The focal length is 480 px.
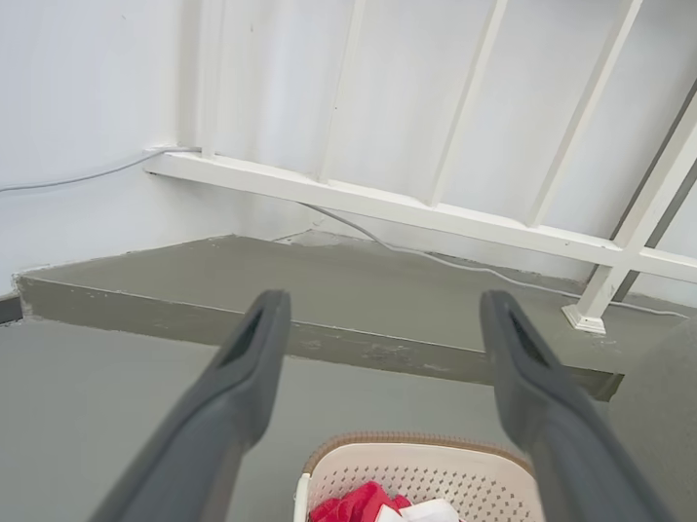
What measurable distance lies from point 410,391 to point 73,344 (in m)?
0.536

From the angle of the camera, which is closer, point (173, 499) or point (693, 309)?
point (173, 499)

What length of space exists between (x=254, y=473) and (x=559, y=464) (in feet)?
2.014

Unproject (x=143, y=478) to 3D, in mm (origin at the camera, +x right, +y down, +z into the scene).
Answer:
(-29, 31, 66)

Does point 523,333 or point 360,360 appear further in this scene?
point 360,360

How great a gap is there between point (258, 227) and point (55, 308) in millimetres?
400

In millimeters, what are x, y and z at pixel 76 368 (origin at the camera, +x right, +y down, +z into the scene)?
(-395, 157, 692)

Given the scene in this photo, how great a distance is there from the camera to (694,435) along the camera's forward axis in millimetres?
525

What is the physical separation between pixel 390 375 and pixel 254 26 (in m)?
0.619

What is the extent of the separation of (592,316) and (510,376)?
989 mm

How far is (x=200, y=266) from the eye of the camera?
850mm

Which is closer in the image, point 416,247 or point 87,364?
point 87,364

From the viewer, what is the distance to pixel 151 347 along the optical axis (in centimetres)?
75.9

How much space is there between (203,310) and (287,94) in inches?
16.73

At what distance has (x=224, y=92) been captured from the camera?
0.802m

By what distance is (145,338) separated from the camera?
0.774 m

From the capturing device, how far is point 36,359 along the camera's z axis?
69.0 centimetres

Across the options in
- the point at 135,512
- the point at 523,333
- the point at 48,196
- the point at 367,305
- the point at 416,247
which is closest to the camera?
the point at 135,512

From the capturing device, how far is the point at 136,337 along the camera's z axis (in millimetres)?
769

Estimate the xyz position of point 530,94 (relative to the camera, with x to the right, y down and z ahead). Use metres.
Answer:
(0.374, -0.342, 0.970)

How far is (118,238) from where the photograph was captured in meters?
0.805

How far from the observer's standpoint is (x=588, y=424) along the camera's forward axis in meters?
0.069

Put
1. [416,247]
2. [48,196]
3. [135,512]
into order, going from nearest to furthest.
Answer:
[135,512] → [48,196] → [416,247]
